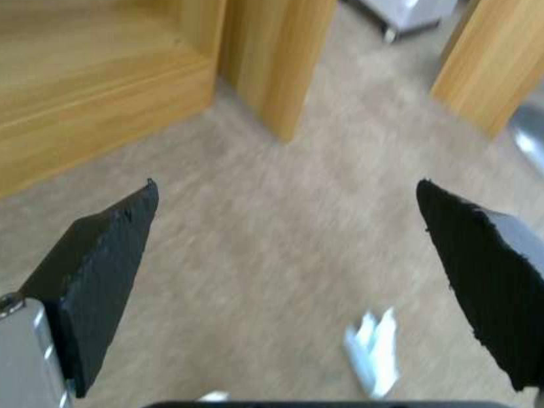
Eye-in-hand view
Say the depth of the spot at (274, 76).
0.619 m
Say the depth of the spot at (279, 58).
0.598 m
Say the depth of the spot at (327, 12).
0.524 m
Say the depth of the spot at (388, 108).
0.979 m
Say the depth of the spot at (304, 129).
0.772 m
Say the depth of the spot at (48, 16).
0.549 m
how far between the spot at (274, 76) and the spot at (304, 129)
0.177 m
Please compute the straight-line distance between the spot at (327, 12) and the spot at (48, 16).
0.496 m
